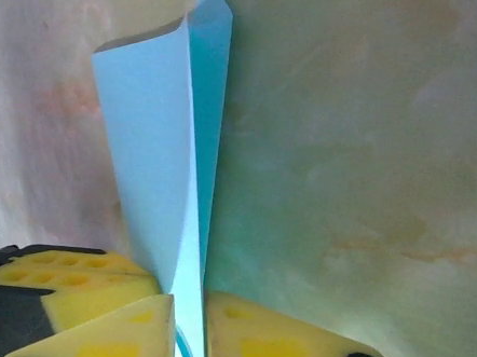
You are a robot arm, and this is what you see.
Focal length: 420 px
the paper at pixel (161,79) relative to gripper ... 7 millimeters to the left, then 40 millimeters up, then 47 millimeters forward
